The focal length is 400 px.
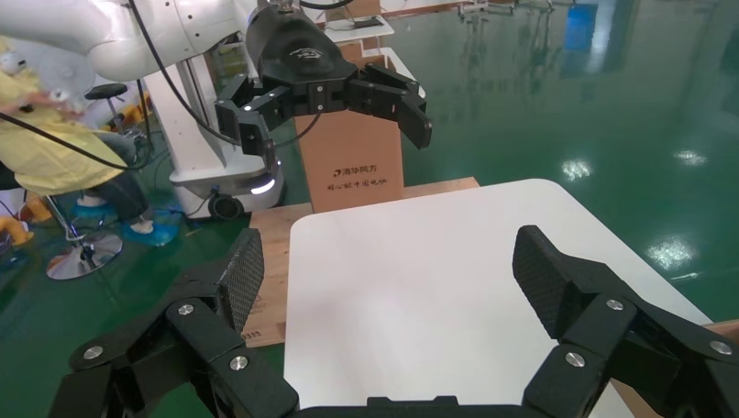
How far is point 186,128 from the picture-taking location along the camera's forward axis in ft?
4.055

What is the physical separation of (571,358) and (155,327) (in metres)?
0.095

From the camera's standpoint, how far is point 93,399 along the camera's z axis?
7.4 centimetres

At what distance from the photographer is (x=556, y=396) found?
0.234 ft

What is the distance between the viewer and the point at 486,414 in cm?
6.7

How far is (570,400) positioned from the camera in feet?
0.231

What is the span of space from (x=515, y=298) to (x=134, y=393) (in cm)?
47.8

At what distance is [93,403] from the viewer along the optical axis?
0.239 ft

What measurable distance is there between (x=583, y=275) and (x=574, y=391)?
0.167 ft

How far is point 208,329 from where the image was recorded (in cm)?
9.0

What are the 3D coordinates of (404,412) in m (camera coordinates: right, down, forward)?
(0.006, 0.035, 0.068)

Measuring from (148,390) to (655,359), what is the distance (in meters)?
0.119

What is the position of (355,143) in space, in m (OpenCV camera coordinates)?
(-0.038, -0.174, 1.069)

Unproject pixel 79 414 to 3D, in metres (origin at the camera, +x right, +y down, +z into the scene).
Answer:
(-0.053, 0.037, 0.071)

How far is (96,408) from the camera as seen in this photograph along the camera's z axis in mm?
72

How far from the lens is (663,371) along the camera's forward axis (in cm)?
9.2
